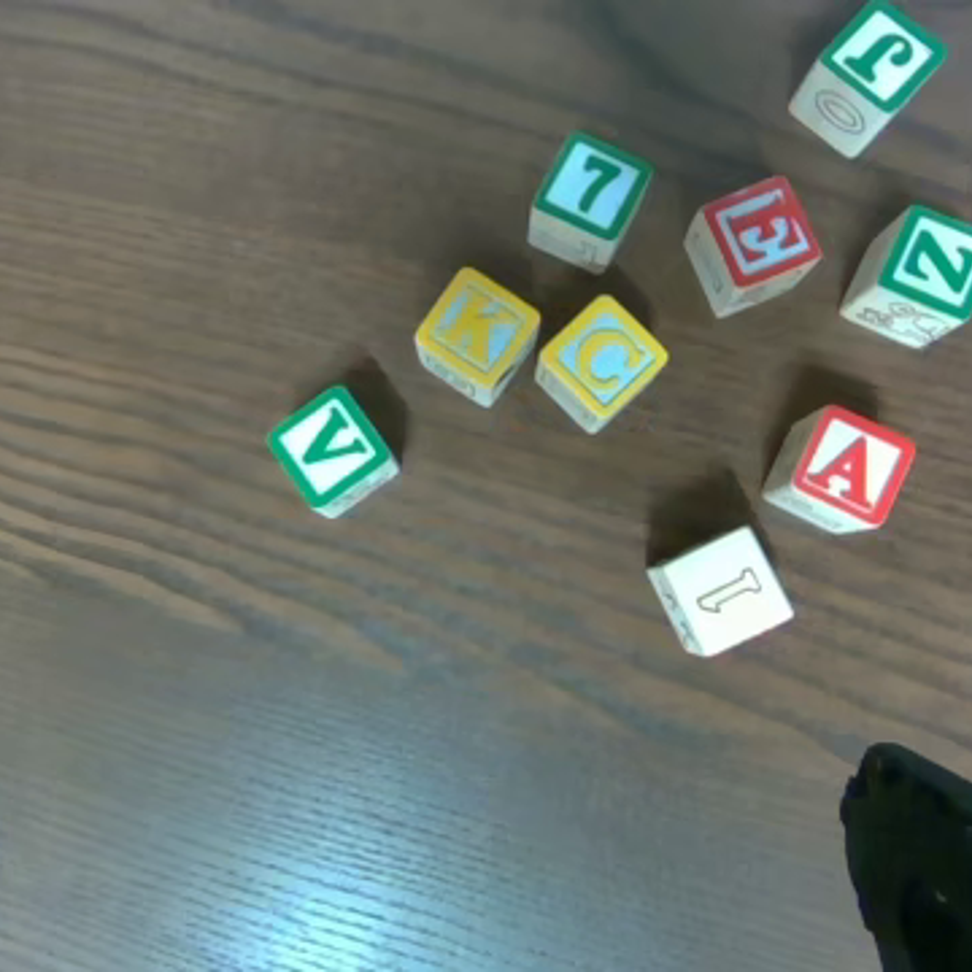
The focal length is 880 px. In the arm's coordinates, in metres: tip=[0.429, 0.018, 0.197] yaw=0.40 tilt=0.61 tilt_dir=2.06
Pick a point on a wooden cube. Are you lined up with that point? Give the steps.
Wooden cube: at (838, 476)
Spot straight below the gripper: (442, 678)
Error right in the picture: about 0.119 m
Error up in the picture: about 0.064 m
Picture right, in the arm's axes = (cos(yaw), sin(yaw)) = (cos(0.40), sin(0.40)) = (0.921, 0.389)
Picture up, in the arm's axes = (-sin(yaw), cos(yaw)) = (-0.389, 0.921)
Move = error right * picture right + error up * picture up = 0.119 * (0.921, 0.389) + 0.064 * (-0.389, 0.921) = (0.085, 0.105) m
New position = tip + move = (0.429, 0.018) + (0.085, 0.105) = (0.514, 0.123) m
Distance to move = sqrt(0.085^2 + 0.105^2) = 0.135 m
Lined up (within 0.02 m)? 0.135 >= 0.02, so no
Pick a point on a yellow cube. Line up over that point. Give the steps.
Yellow cube: at (603, 360)
Spot straight below the gripper: (442, 678)
Error right in the picture: about 0.051 m
Error up in the picture: about 0.099 m
Picture right, in the arm's axes = (cos(yaw), sin(yaw)) = (cos(0.40), sin(0.40)) = (0.921, 0.389)
Picture up, in the arm's axes = (-sin(yaw), cos(yaw)) = (-0.389, 0.921)
Move = error right * picture right + error up * picture up = 0.051 * (0.921, 0.389) + 0.099 * (-0.389, 0.921) = (0.008, 0.111) m
New position = tip + move = (0.429, 0.018) + (0.008, 0.111) = (0.437, 0.129) m
Distance to move = sqrt(0.008^2 + 0.111^2) = 0.111 m
Lined up to begin with (within 0.02 m)? 0.111 >= 0.02, so no
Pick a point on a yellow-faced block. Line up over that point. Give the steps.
Yellow-faced block: at (476, 333)
Spot straight below the gripper: (442, 678)
Error right in the picture: about 0.011 m
Error up in the picture: about 0.108 m
Picture right, in the arm's axes = (cos(yaw), sin(yaw)) = (cos(0.40), sin(0.40)) = (0.921, 0.389)
Picture up, in the arm's axes = (-sin(yaw), cos(yaw)) = (-0.389, 0.921)
Move = error right * picture right + error up * picture up = 0.011 * (0.921, 0.389) + 0.108 * (-0.389, 0.921) = (-0.032, 0.104) m
New position = tip + move = (0.429, 0.018) + (-0.032, 0.104) = (0.397, 0.122) m
Distance to move = sqrt((-0.032)^2 + 0.104^2) = 0.109 m
Lined up to begin with (within 0.02 m)? 0.109 >= 0.02, so no
